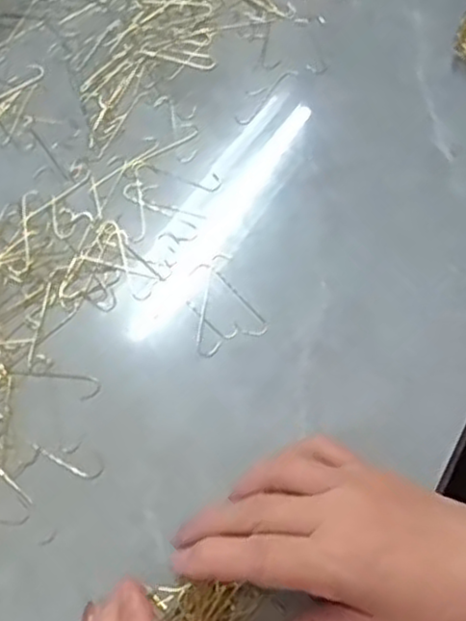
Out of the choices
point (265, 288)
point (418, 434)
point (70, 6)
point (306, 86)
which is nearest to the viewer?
point (418, 434)

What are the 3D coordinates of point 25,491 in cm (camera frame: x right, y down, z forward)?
(-11.0, 9.6, 39.7)

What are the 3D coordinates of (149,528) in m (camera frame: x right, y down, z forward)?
(-0.043, 0.112, 0.382)

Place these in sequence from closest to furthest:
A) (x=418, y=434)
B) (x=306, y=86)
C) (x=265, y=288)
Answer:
(x=418, y=434) → (x=265, y=288) → (x=306, y=86)

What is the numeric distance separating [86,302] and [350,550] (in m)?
0.222

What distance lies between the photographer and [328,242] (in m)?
0.460

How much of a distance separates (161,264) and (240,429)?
122 mm

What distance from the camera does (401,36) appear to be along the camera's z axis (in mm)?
552

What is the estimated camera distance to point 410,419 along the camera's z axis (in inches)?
15.83

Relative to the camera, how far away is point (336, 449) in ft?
1.192

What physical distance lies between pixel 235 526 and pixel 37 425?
138 millimetres

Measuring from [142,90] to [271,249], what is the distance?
0.176m

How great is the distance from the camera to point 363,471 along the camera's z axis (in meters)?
0.356

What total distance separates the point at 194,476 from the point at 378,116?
28.3cm

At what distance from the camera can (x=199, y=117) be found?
0.516 meters

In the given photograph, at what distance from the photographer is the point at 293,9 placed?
1.866 feet

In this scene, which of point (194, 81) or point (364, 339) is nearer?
point (364, 339)

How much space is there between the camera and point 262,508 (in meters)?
0.342

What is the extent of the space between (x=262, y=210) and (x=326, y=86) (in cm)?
11.9

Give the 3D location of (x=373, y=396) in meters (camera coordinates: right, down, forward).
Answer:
(0.080, 0.049, 0.411)

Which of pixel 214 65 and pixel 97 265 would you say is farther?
pixel 214 65

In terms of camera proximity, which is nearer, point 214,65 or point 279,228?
point 279,228

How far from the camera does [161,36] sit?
56.2cm
